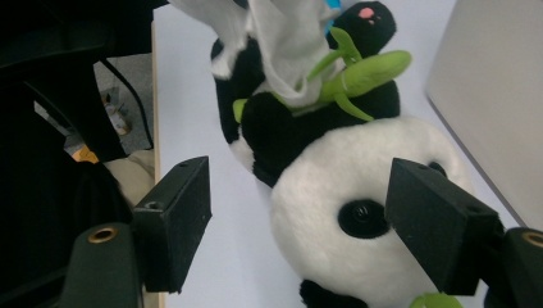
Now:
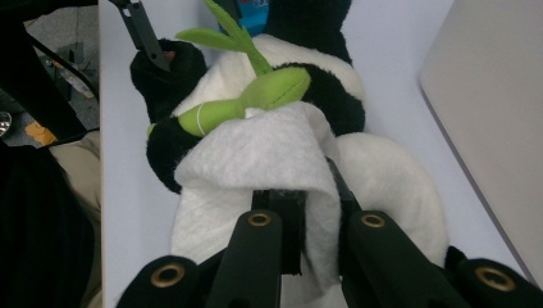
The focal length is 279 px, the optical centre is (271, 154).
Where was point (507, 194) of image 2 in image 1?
[510, 172]
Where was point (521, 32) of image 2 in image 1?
[498, 37]
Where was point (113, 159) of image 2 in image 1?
[167, 160]
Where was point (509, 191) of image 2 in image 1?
[511, 169]
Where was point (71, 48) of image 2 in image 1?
[108, 92]
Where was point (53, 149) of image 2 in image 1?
[106, 164]
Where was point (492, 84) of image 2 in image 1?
[484, 80]
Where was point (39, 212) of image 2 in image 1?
[97, 211]
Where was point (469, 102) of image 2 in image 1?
[468, 99]
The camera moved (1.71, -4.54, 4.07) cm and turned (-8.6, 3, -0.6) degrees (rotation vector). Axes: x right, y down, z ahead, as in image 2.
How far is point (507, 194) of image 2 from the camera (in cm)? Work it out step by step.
Match in image 1: (510, 172)
Lens distortion: small
Without the rotation = (510, 172) rotated by (8.6, -3, 0.6) degrees = (486, 132)
Shift in y = 132 - 194 = -62 px
Pixels from centre = 132 - 154 = -22 px
Depth = (focal length · move down - pixels from centre · move ahead) / shift = (279 · (-4.54) - (-22) · 4.07) / (-62) = (-1266.66 - (-89.54)) / (-62) = -1177.12 / (-62) = 19.0 cm
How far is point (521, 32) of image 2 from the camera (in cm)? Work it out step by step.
Match in image 1: (498, 37)
Lens distortion: small
Without the rotation = (498, 37) rotated by (8.6, -3, 0.6) degrees = (492, -7)
Shift in y = -7 - 32 = -39 px
Pixels from centre = -7 - 154 = -161 px
Depth = (focal length · move down - pixels from centre · move ahead) / shift = (279 · (-4.54) - (-161) · 4.07) / (-39) = (-1266.66 - (-655.27)) / (-39) = -611.39 / (-39) = 15.7 cm
